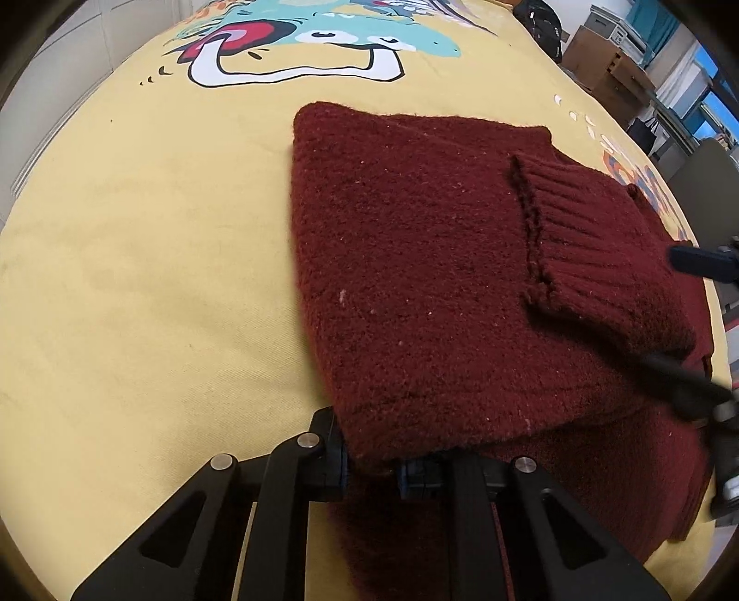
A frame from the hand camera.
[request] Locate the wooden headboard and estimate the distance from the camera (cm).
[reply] I don't see any wooden headboard in this image.
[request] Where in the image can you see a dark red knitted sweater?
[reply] 416,278
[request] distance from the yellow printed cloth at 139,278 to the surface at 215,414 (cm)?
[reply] 8.7 cm
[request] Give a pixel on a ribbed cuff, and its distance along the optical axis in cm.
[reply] 596,250, 13.2 cm
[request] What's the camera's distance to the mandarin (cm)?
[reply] This image doesn't seem to have a mandarin in it.
